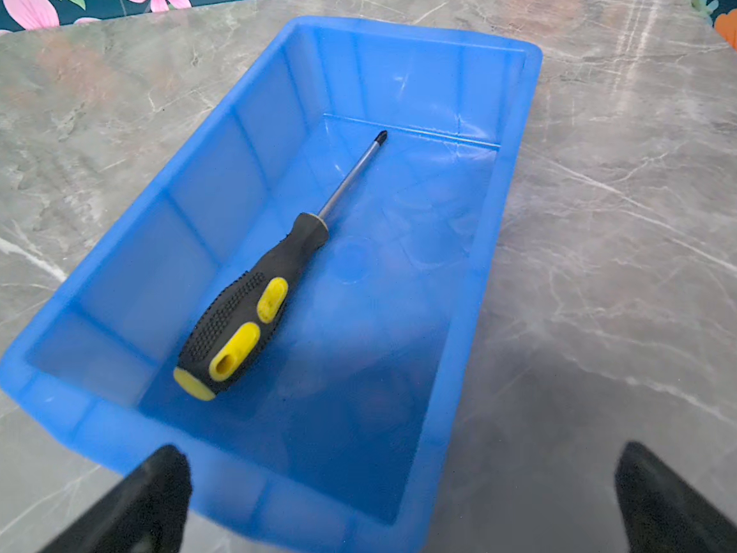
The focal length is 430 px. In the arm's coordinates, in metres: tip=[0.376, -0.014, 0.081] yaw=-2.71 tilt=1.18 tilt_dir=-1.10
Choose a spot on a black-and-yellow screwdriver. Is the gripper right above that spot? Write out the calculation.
Black-and-yellow screwdriver: pixel (238, 324)
Going straight down, the gripper lands at: (390, 478)
Offset right in the picture ≈ -0.062 m
Offset up in the picture ≈ 0.058 m
Picture right, in the arm's axes = (cos(yaw), sin(yaw)) = (cos(-2.71), sin(-2.71)) = (-0.908, -0.418)
Picture up, in the arm's axes = (-sin(yaw), cos(yaw)) = (0.418, -0.908)
Move = offset right · picture right + offset up · picture up = -0.062 · (-0.908, -0.418) + 0.058 · (0.418, -0.908) = (0.081, -0.027) m
Target = tip + move = (0.376, -0.014) + (0.081, -0.027) = (0.457, -0.041) m
Length of the move = √(0.081² + (-0.027)²) = 0.085 m
Lined up (within 0.02 m)? 0.085 ≥ 0.02, so no
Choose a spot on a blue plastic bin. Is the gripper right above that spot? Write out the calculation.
Blue plastic bin: pixel (315, 449)
Going straight down, the gripper lands at: (390, 478)
Offset right in the picture ≈ -0.033 m
Offset up in the picture ≈ 0.021 m
Picture right, in the arm's axes = (cos(yaw), sin(yaw)) = (cos(-2.71), sin(-2.71)) = (-0.908, -0.418)
Picture up, in the arm's axes = (-sin(yaw), cos(yaw)) = (0.418, -0.908)
Move = offset right · picture right + offset up · picture up = -0.033 · (-0.908, -0.418) + 0.021 · (0.418, -0.908) = (0.039, -0.005) m
Target = tip + move = (0.376, -0.014) + (0.039, -0.005) = (0.415, -0.019) m
Length of the move = √(0.039² + (-0.005)²) = 0.039 m
Lined up (within 0.02 m)? 0.039 ≥ 0.02, so no
